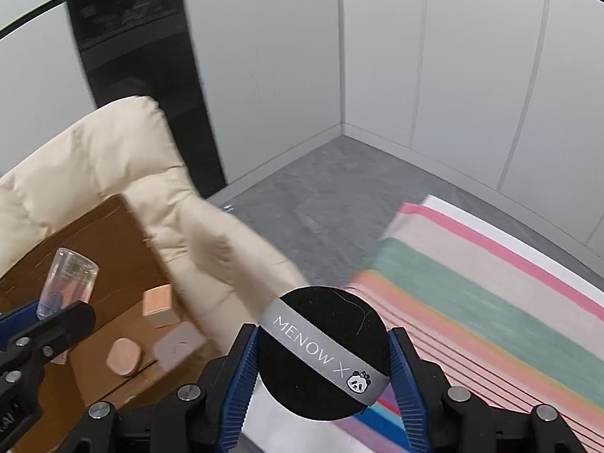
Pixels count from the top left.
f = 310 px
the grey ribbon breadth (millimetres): 13
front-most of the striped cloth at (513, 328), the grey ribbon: grey ribbon
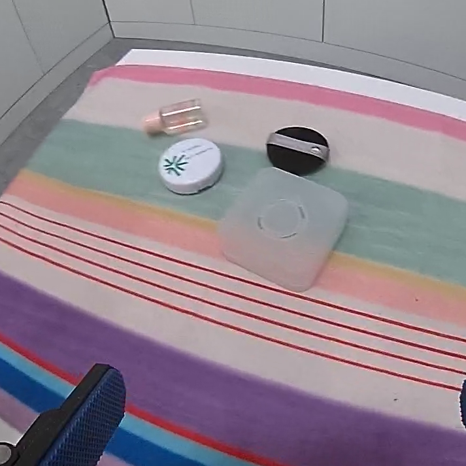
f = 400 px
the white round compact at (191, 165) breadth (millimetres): 56
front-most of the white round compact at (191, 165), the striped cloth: striped cloth
